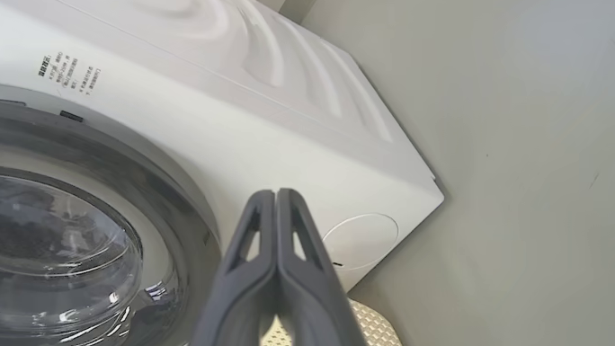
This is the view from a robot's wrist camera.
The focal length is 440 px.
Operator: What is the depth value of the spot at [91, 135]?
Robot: 13.6 inches
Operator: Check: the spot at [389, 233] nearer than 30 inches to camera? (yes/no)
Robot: yes
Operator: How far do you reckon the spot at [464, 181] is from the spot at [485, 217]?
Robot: 2.2 inches
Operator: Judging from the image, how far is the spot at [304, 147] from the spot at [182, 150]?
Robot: 4.7 inches
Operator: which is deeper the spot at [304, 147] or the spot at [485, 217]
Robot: the spot at [485, 217]
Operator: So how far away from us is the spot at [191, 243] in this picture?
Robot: 17.0 inches
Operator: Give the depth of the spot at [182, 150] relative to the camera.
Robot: 16.3 inches
